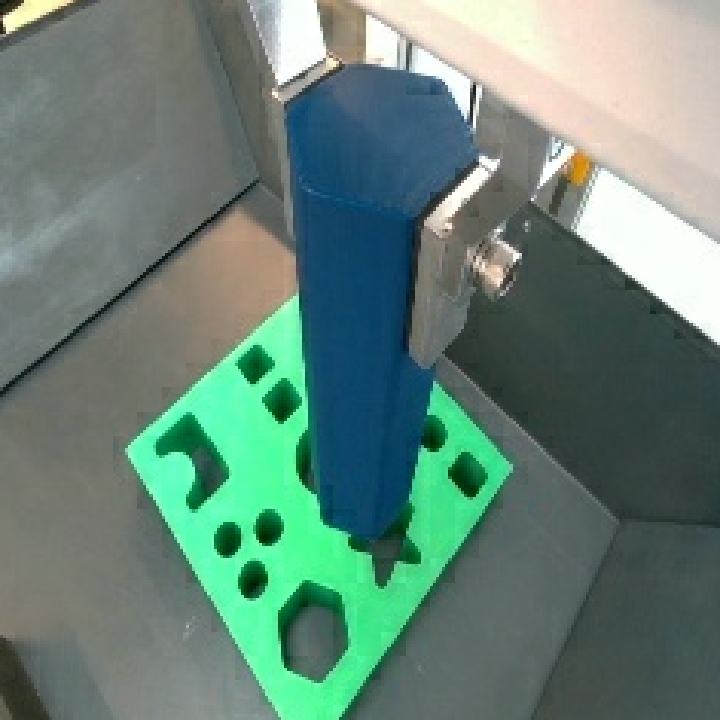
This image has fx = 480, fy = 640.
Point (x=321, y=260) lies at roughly 122mm from the camera.
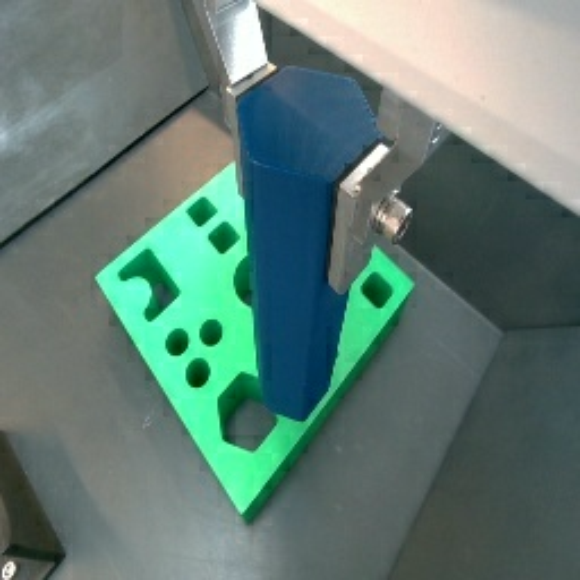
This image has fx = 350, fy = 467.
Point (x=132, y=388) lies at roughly 360mm from the camera.
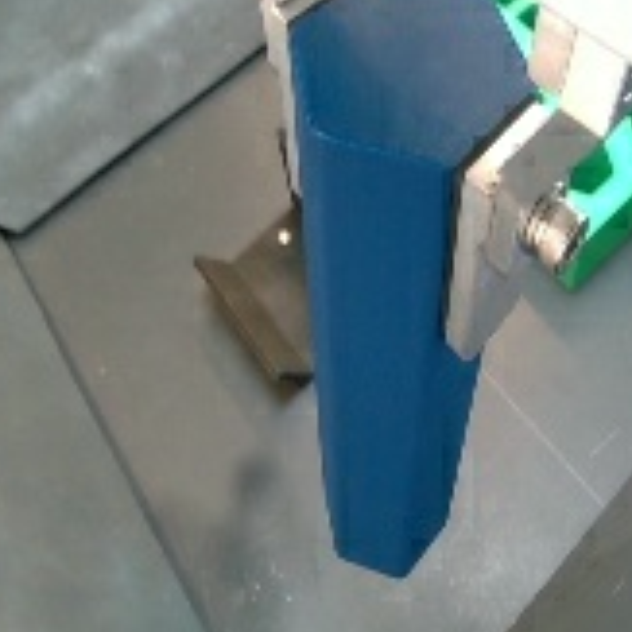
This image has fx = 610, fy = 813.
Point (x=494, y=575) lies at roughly 395mm from the camera.
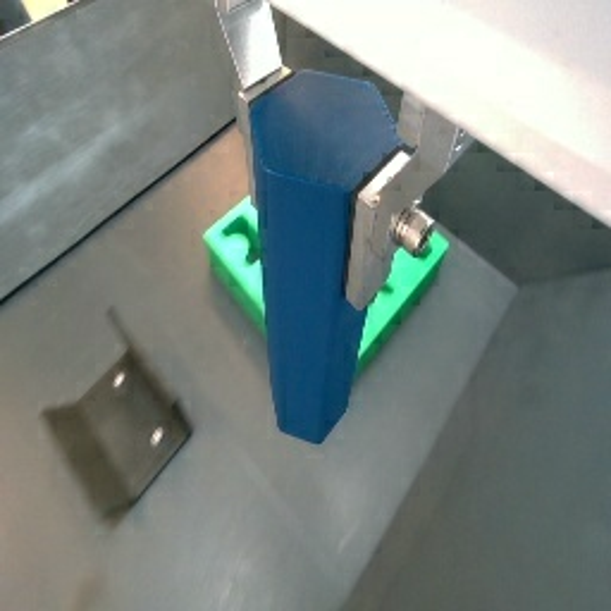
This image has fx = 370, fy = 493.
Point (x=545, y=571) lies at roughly 273mm from the camera.
